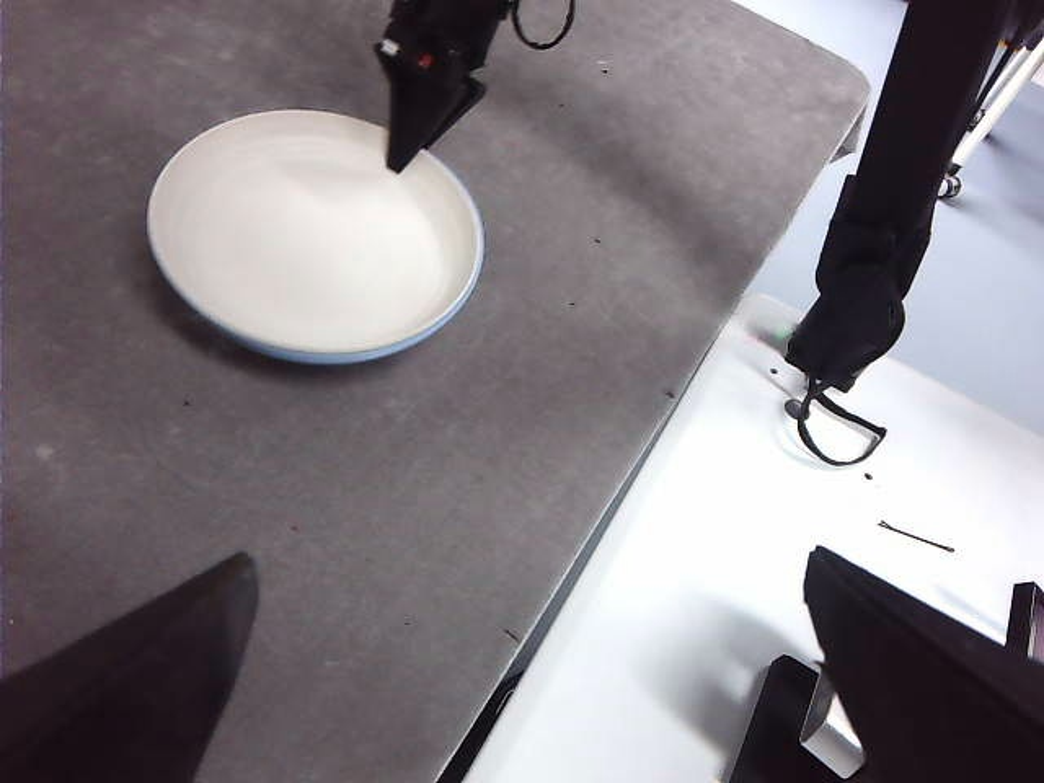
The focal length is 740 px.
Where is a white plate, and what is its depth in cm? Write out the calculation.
Pixel: (323, 256)
Edges: (150, 237), (482, 237)
Span in the image = 482 - 150 = 332 px
Actual span ≈ 22.0 cm
Distance = focal length × actual span / span in the image = 740 × 22.0 / 332 = 49.0 cm
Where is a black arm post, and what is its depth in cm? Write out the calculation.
Pixel: (878, 232)
Edges: (858, 171), (935, 198)
Span in the image = √((935 - 858)² + (198 - 171)²) = 82 px
Actual span ≈ 5.1 cm
Distance = focal length × actual span / span in the image = 740 × 5.1 / 82 = 46.0 cm
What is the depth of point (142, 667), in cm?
9.1
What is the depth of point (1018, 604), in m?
0.42
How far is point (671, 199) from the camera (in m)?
0.69
